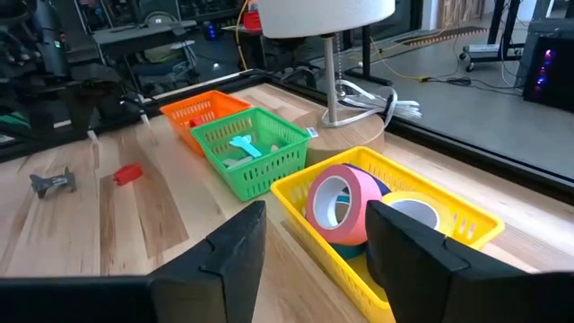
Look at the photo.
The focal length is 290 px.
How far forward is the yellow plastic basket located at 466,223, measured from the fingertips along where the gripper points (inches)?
Around 3.6 in
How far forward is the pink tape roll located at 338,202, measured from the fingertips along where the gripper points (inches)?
Around 5.4 in
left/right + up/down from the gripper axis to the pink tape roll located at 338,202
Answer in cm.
3.0 cm to the right, 7.0 cm down
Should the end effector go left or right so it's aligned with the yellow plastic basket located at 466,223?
Right
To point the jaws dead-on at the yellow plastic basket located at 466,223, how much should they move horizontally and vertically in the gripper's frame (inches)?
4.7 in to the right, 2.5 in down
